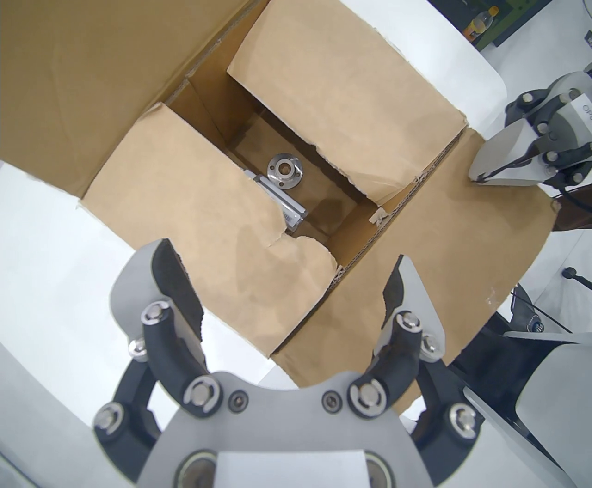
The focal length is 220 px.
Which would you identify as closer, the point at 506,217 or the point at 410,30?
the point at 506,217

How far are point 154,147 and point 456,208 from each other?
0.27 meters

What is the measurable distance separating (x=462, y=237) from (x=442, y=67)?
37.4cm

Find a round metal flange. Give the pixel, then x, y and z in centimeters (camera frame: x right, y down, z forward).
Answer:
(285, 170), at (-0.4, -12.2, 35.5)

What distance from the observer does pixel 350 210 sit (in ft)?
1.20

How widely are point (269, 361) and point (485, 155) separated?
39.6cm

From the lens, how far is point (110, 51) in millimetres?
154

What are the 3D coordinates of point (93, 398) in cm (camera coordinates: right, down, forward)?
(-35.2, 27.5, 36.6)

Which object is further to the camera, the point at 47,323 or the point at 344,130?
the point at 47,323

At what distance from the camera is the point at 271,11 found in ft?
0.65

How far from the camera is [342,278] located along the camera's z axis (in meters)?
0.20

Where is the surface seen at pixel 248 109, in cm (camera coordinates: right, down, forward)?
(-6.0, -20.6, 32.8)

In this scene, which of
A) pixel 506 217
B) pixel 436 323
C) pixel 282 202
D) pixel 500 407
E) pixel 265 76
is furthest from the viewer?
pixel 500 407

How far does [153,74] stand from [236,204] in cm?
13.5

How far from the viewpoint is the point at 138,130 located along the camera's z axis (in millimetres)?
188

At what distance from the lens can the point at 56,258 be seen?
351 millimetres

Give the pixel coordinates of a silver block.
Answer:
[281,202]

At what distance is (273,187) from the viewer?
334 millimetres

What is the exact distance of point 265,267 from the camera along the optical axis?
20.2cm
